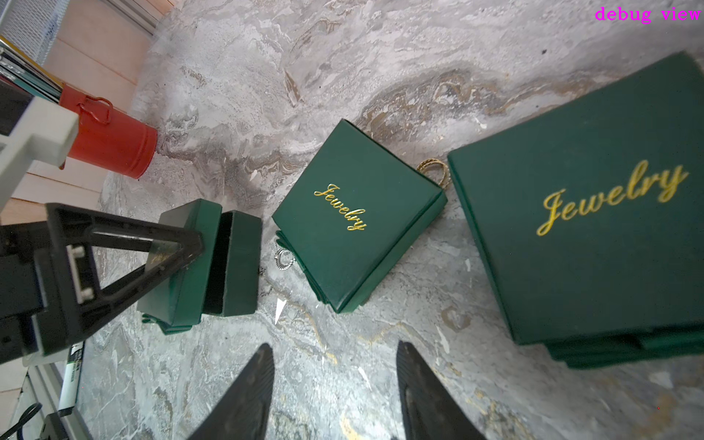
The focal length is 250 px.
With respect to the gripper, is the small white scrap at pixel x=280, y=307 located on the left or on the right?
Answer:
Left, judging by the image.
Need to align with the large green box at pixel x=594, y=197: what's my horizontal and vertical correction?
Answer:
Needs 3.9 inches right and 2.0 inches up to point at the large green box at pixel x=594, y=197.
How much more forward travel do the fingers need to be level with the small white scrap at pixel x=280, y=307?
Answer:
3.5 inches in the pointing direction.
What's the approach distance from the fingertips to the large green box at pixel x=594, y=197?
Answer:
Roughly 1.0 inches ahead of the tips.
